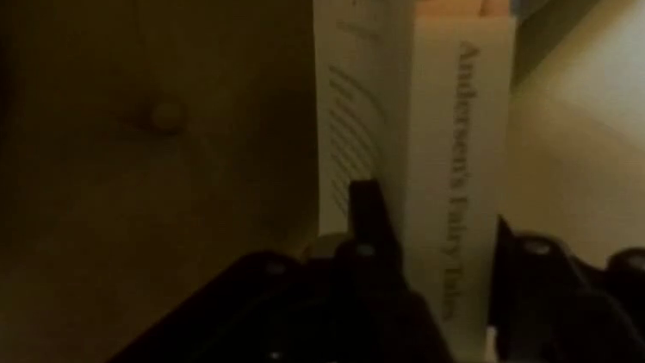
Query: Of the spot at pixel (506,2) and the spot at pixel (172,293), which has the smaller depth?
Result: It looks like the spot at pixel (506,2) is nearer.
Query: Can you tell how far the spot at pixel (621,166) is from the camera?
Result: It's 35.5 centimeters away.
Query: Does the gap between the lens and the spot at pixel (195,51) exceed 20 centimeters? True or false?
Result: True.
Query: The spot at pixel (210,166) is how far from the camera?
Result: 33.7 centimeters.
